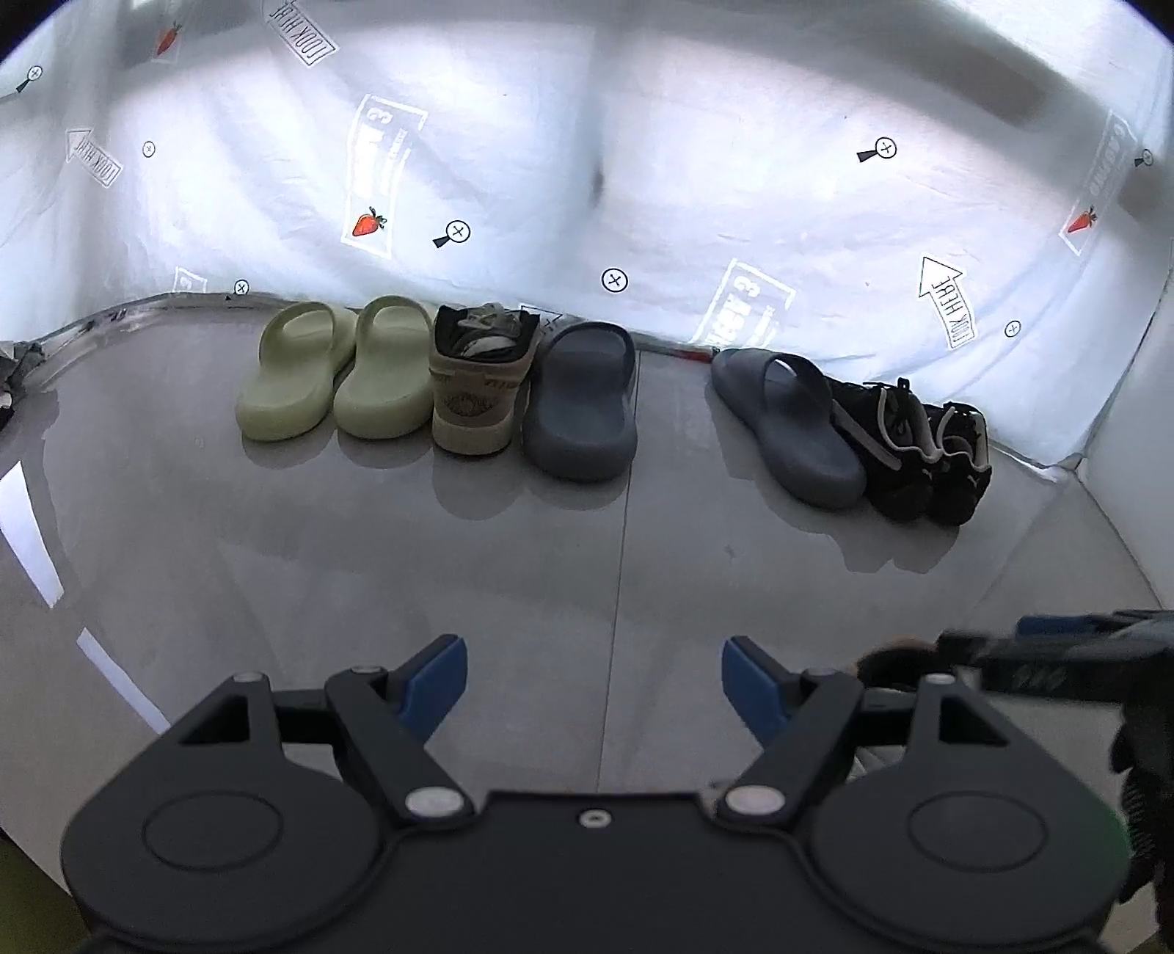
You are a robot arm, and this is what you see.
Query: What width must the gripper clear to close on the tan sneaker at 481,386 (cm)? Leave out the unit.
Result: 7.6
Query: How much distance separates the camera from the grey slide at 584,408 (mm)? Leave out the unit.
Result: 486
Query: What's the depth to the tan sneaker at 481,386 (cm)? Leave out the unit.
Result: 42.5
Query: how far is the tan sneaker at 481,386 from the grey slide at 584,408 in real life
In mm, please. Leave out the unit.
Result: 102
